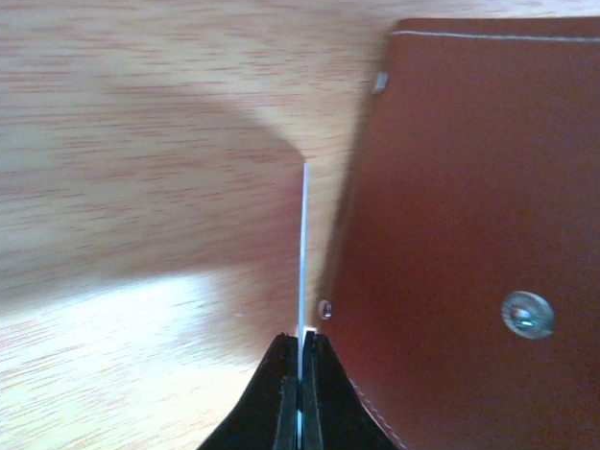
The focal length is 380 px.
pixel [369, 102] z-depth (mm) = 108
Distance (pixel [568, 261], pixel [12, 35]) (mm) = 112
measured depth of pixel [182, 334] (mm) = 115
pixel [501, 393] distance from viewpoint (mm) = 79
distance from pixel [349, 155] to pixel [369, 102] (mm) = 16
